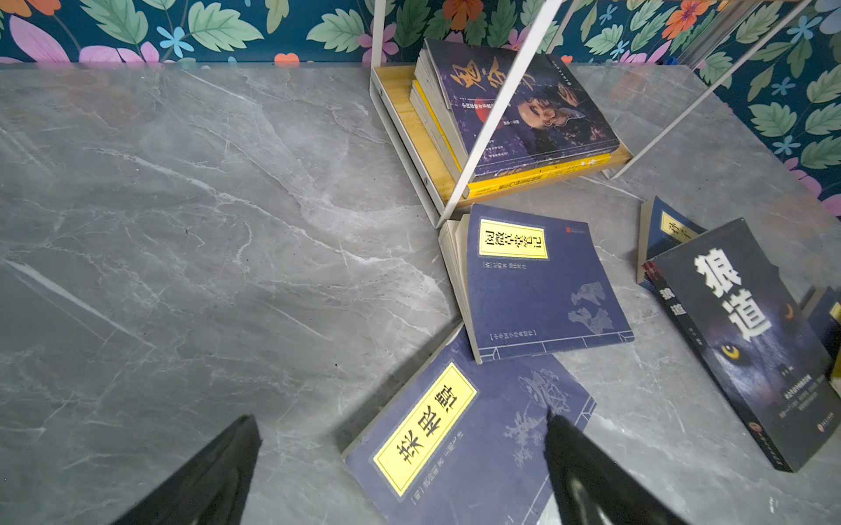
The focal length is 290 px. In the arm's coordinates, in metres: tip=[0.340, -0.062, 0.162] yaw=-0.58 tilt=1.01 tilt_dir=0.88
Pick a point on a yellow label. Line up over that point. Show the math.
Yellow label: pixel (407, 451)
Spot straight below the gripper: (369, 444)
Offset right in the picture: about 0.029 m
Offset up in the picture: about -0.004 m
Picture right, in the arm's axes = (cos(yaw), sin(yaw)) = (cos(-0.58), sin(-0.58)) = (0.836, -0.548)
Picture up, in the arm's axes = (-sin(yaw), cos(yaw)) = (0.548, 0.836)
Move = offset right * picture right + offset up * picture up = 0.029 * (0.836, -0.548) + (-0.004) * (0.548, 0.836) = (0.022, -0.019) m
Target = tip + move = (0.340, -0.062) + (0.022, -0.019) = (0.362, -0.081) m
Distance to move = sqrt(0.022^2 + (-0.019)^2) = 0.029 m
Lined up to begin with (within 0.02 m)? 0.029 >= 0.02, so no
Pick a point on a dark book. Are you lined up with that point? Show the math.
Dark book: pixel (725, 296)
Spot straight below the gripper: (369, 444)
Offset right in the picture: about 0.383 m
Offset up in the picture: about 0.130 m
Picture right, in the arm's axes = (cos(yaw), sin(yaw)) = (cos(-0.58), sin(-0.58)) = (0.836, -0.548)
Picture up, in the arm's axes = (-sin(yaw), cos(yaw)) = (0.548, 0.836)
Move = offset right * picture right + offset up * picture up = 0.383 * (0.836, -0.548) + 0.130 * (0.548, 0.836) = (0.391, -0.101) m
Target = tip + move = (0.340, -0.062) + (0.391, -0.101) = (0.731, -0.163) m
Distance to move = sqrt(0.391^2 + (-0.101)^2) = 0.404 m
Lined up (within 0.02 m)? 0.404 >= 0.02, so no
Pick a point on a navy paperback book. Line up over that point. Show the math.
Navy paperback book: pixel (544, 305)
Spot straight below the gripper: (369, 444)
Offset right in the picture: about 0.161 m
Offset up in the picture: about 0.107 m
Picture right, in the arm's axes = (cos(yaw), sin(yaw)) = (cos(-0.58), sin(-0.58)) = (0.836, -0.548)
Picture up, in the arm's axes = (-sin(yaw), cos(yaw)) = (0.548, 0.836)
Move = offset right * picture right + offset up * picture up = 0.161 * (0.836, -0.548) + 0.107 * (0.548, 0.836) = (0.193, 0.001) m
Target = tip + move = (0.340, -0.062) + (0.193, 0.001) = (0.533, -0.061) m
Distance to move = sqrt(0.193^2 + 0.001^2) = 0.193 m
Lined up to begin with (within 0.02 m)? 0.193 >= 0.02, so no
